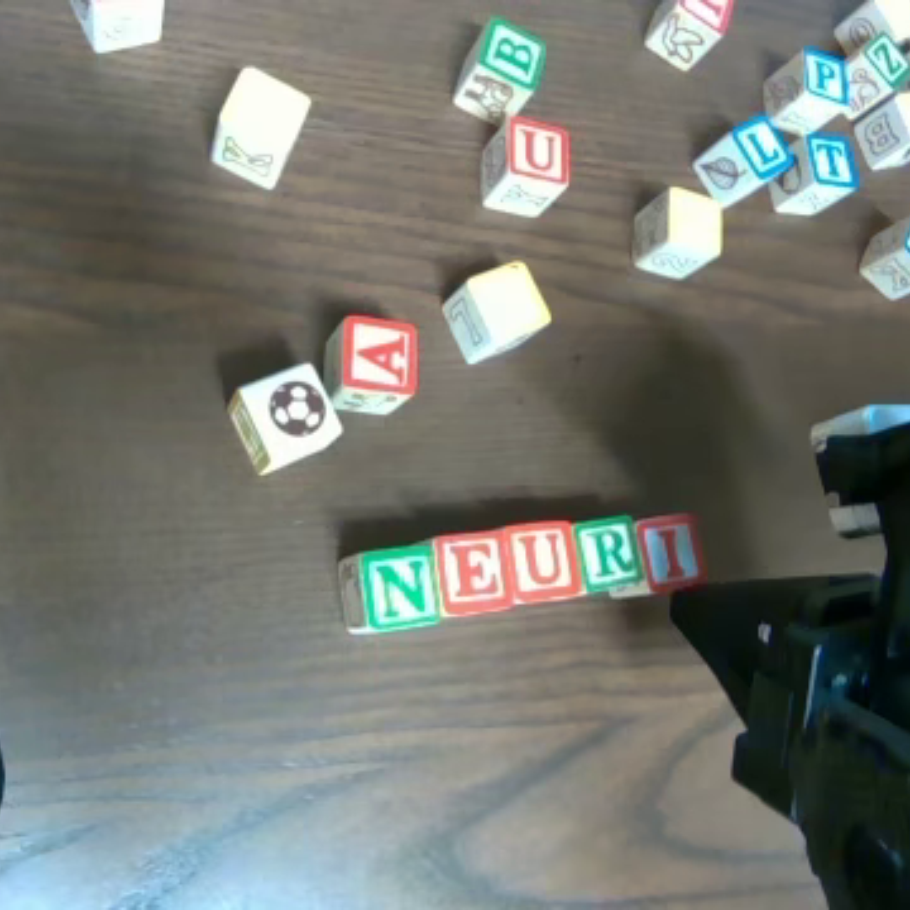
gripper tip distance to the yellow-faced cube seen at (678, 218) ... 35.3 cm
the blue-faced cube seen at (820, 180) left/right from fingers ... right 22.4 cm
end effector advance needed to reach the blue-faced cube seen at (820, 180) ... 37.5 cm
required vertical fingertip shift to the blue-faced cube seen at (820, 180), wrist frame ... up 1.5 cm
